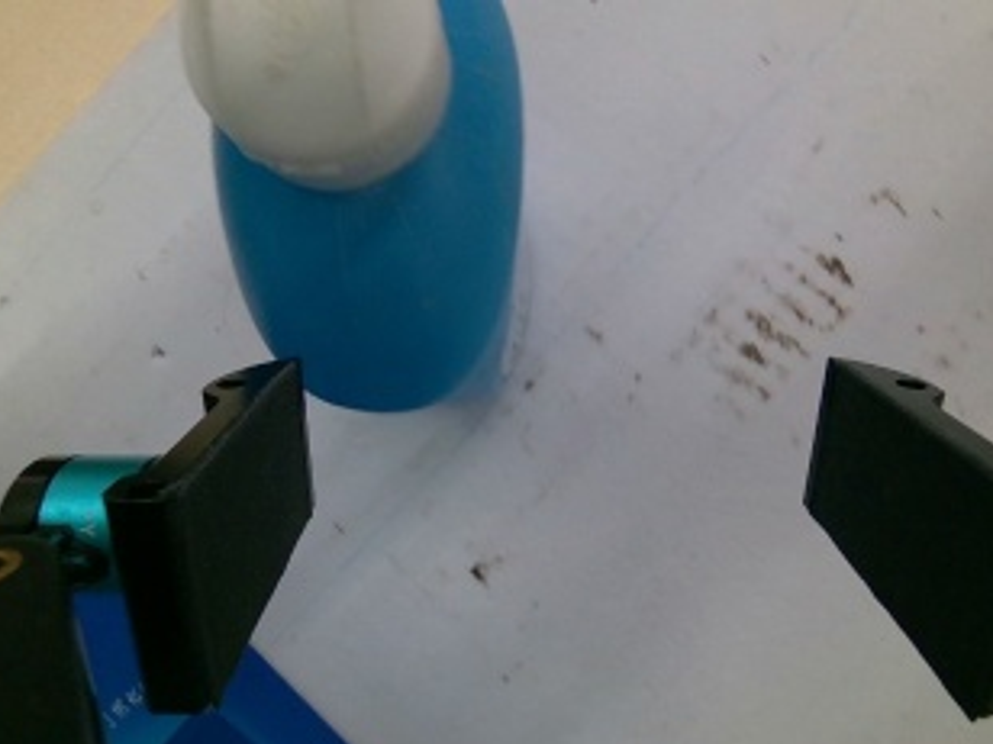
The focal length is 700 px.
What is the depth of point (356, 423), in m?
0.277
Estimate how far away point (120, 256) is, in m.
0.282
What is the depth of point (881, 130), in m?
0.268
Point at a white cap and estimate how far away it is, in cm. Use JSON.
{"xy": [317, 72], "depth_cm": 7.9}
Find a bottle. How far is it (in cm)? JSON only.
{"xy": [359, 95], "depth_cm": 8.2}
